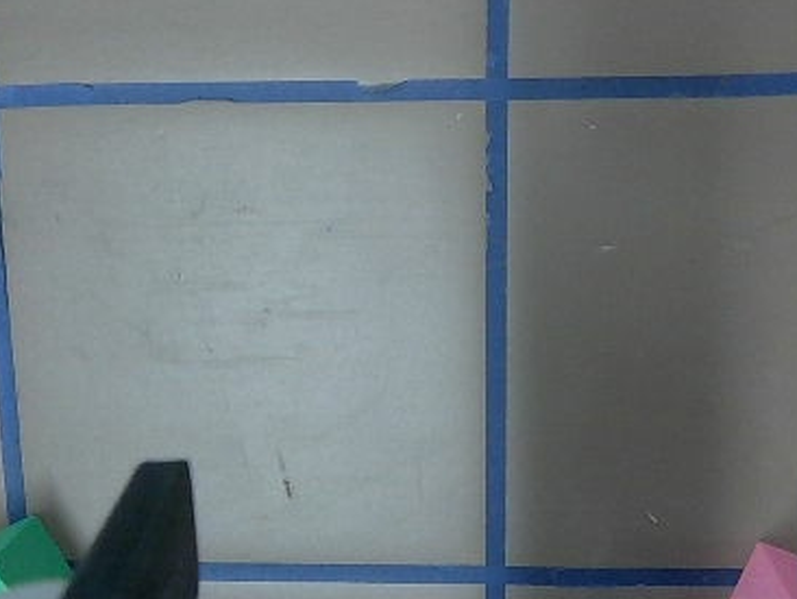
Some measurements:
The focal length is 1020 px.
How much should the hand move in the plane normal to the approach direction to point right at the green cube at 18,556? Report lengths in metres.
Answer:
0.213 to the left; 0.182 down
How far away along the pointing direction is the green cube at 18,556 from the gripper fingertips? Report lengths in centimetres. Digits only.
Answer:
29.3
